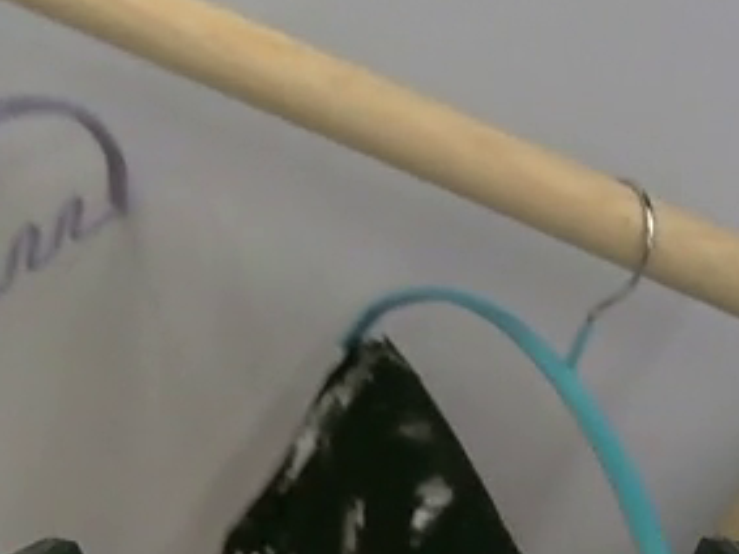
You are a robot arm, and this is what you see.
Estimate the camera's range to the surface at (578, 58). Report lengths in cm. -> 56.3 cm.
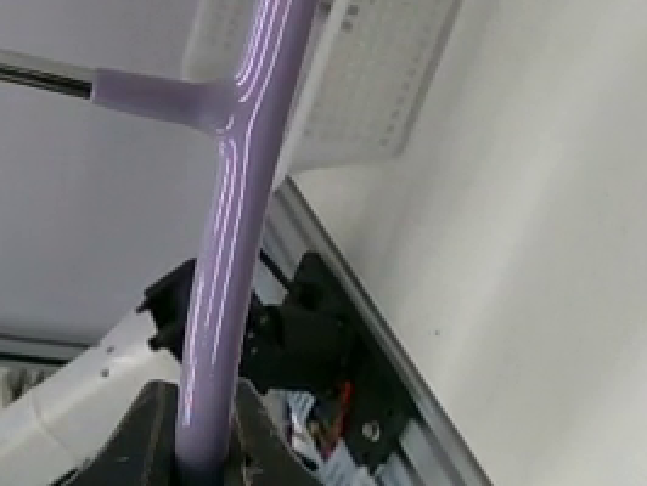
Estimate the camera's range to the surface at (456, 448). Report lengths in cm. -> 60.1 cm.
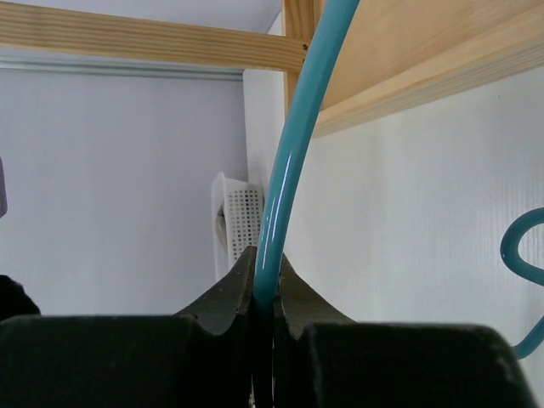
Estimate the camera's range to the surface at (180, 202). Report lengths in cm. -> 101.8 cm.
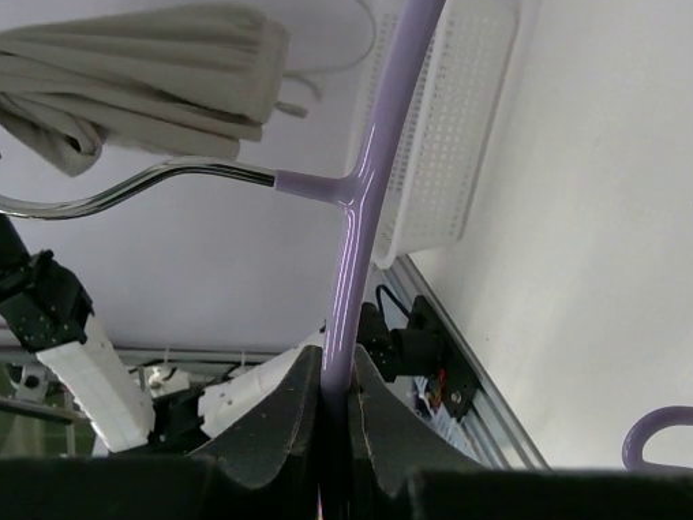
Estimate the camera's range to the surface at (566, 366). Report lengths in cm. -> 47.6 cm.
